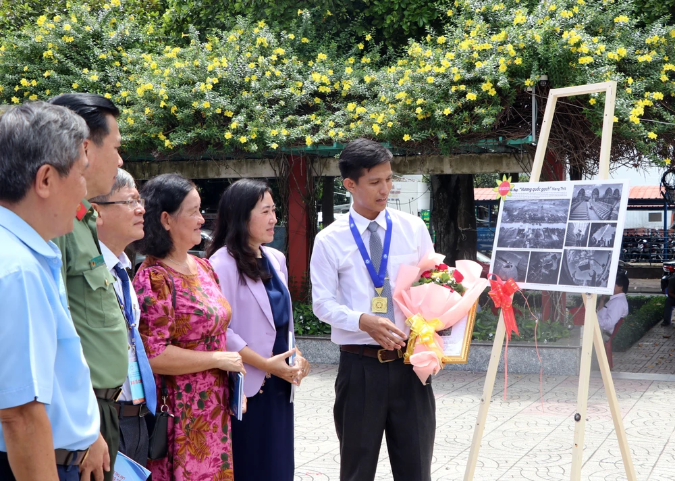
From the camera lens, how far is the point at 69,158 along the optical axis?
174cm

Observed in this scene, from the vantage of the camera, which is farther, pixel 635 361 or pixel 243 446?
pixel 635 361

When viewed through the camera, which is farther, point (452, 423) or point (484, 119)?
point (484, 119)

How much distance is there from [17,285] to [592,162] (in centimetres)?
779

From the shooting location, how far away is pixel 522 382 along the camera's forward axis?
23.9 ft

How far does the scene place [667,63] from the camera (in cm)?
742

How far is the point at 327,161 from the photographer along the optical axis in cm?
933

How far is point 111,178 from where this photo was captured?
7.63 feet

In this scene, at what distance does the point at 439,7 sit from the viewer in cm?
957

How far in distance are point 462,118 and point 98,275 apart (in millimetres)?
6027

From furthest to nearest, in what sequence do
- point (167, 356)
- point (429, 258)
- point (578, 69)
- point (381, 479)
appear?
point (578, 69), point (381, 479), point (429, 258), point (167, 356)

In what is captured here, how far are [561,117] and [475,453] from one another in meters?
5.16

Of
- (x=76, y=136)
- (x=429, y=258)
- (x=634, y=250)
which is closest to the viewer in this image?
(x=76, y=136)

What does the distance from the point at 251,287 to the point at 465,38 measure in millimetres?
5720

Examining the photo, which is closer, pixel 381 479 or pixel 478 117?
pixel 381 479

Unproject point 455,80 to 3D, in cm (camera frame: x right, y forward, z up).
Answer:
(130, 763, 176)

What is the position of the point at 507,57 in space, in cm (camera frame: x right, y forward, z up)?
(182, 745, 196)

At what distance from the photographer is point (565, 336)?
787 centimetres

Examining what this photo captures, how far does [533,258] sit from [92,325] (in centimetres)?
236

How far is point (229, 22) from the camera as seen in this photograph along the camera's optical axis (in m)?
10.7

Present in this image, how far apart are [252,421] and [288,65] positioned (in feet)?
22.2

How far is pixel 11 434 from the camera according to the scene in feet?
5.26

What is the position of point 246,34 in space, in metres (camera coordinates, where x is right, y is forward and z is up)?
(-1.28, 9.78, 2.89)
